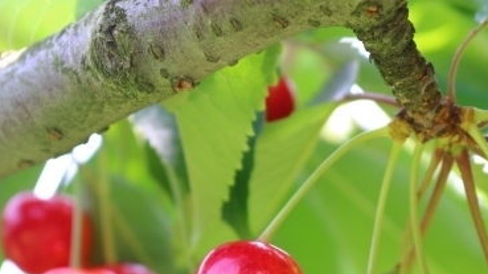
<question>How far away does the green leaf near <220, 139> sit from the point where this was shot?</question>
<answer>The green leaf near <220, 139> lies at roughly 27.7 cm from the camera.</answer>
